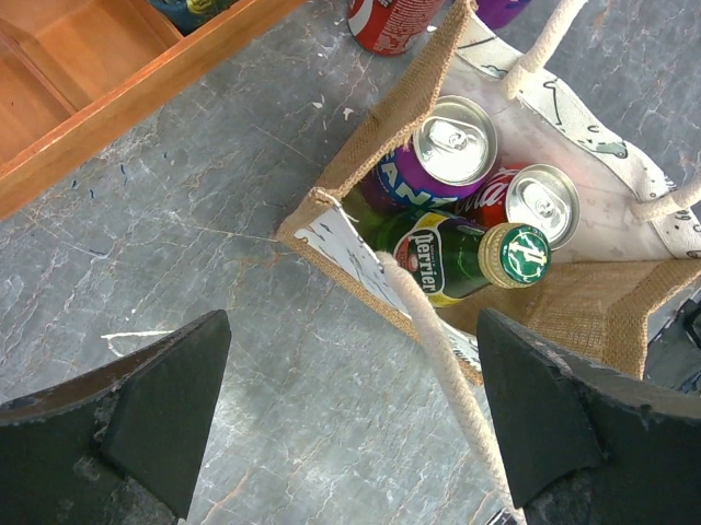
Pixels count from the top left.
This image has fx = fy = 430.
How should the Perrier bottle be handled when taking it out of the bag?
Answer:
Grip it firmly but gently around the body and lift it slowly, since it may be glass and could break if dropped.
Before grasping the red can at column 541, row 202, should you move the gripper right?
Answer:
yes
Does the hand's line of travel pass the green Perrier bottle at column 455, row 257 at a distance of 2.9 cm or less?
Answer:
no
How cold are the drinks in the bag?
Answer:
I can't tell how cold the drinks are from a photo.
After a 7 cm push forward along its pointing axis, is the end effector still shy of the red can at column 541, row 202?
Answer:
yes
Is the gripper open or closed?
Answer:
The gripper is open, with a wide gap between its two fingers.
Tell me which way, left or right, the TCP should go for the purple can at column 443, row 153.
Answer:
Right, as far as I can tell.
